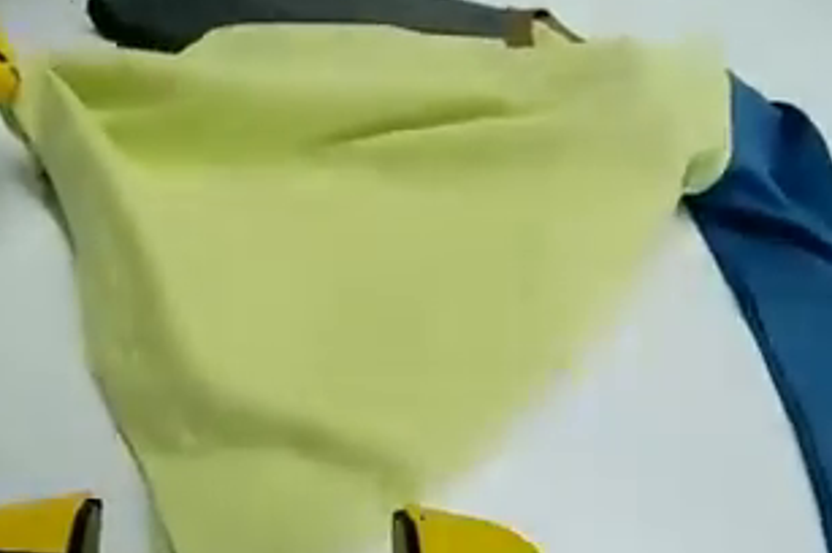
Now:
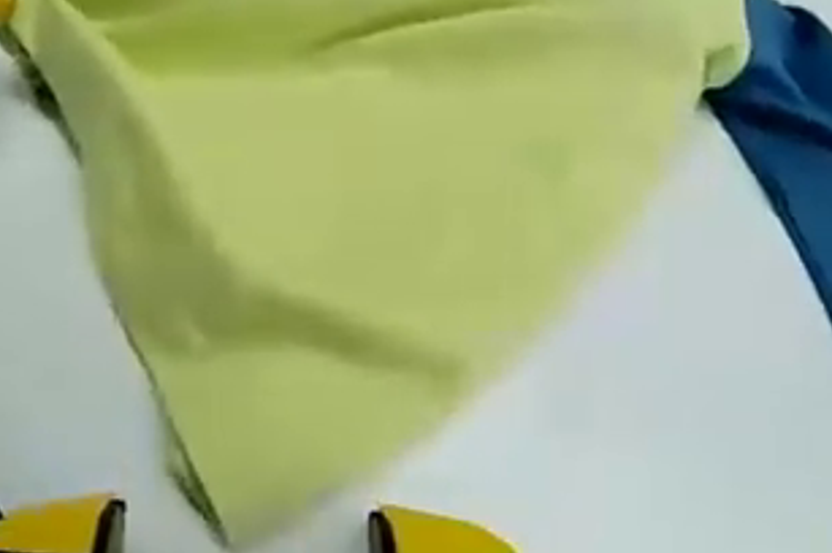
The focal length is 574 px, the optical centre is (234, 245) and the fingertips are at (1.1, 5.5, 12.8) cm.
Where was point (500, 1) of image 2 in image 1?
[493, 108]
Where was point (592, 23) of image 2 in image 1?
[579, 129]
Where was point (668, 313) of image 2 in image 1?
[626, 420]
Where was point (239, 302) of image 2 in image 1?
[221, 403]
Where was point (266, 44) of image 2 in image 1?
[260, 142]
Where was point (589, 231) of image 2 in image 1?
[557, 343]
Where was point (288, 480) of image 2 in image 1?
out of view
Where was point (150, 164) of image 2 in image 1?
[139, 262]
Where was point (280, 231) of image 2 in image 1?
[263, 338]
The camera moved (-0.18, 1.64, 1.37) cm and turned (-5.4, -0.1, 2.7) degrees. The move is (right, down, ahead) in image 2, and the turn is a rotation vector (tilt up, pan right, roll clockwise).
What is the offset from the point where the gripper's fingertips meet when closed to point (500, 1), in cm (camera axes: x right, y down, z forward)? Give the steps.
Same point in image 1: (493, 108)
Lens distortion: too large to triangulate
Depth by eye ≈ 21.7 cm
Right of the camera ≈ 11.7 cm
Down from the camera ≈ -10.8 cm
Offset = (right, down, depth) − fingertips = (11.7, -10.8, 21.7) − (1.1, 5.5, 12.8) = (10.6, -16.3, 8.9) cm
Is that point where the fingertips would close? no
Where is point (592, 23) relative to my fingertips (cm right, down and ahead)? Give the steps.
Same point in image 1: (579, 129)
Lens distortion: too large to triangulate
Depth by eye ≈ 20.4 cm
Right of the camera ≈ 15.8 cm
Down from the camera ≈ -9.8 cm
Offset = (right, down, depth) − fingertips = (15.8, -9.8, 20.4) − (1.1, 5.5, 12.8) = (14.7, -15.3, 7.6) cm
Is that point where the fingertips would close? no
